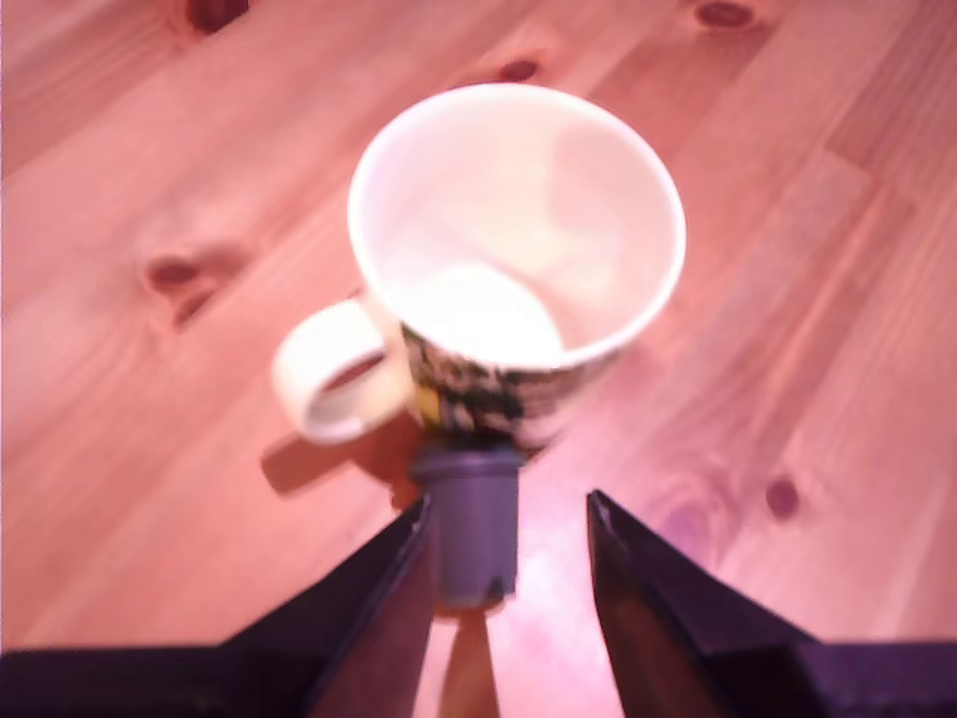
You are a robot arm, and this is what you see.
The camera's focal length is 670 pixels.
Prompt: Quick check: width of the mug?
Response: Approx. 0.07 m.

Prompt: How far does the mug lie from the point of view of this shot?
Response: Approx. 0.22 m.

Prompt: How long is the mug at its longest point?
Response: Approx. 0.10 m.

